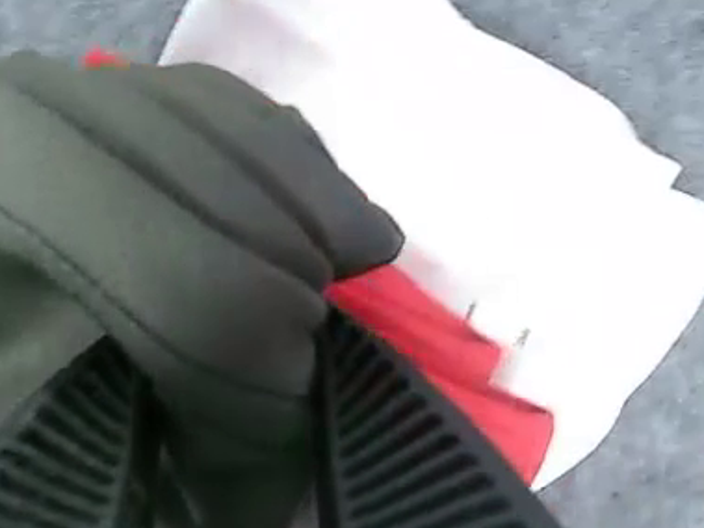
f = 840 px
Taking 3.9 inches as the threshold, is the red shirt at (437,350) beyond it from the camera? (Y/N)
Y

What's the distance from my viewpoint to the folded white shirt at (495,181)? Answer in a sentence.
From where the picture was taken, the folded white shirt at (495,181) is about 8.6 inches away.

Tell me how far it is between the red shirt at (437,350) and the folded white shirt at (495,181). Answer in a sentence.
A straight line from the red shirt at (437,350) to the folded white shirt at (495,181) would be 1.9 inches long.

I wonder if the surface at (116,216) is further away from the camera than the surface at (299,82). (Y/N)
N

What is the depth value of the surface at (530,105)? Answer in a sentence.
The distance between the lens and the surface at (530,105) is 8.6 inches.

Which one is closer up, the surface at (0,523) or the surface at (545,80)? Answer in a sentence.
Measured from the camera, the closer of the surface at (0,523) and the surface at (545,80) is the surface at (0,523).

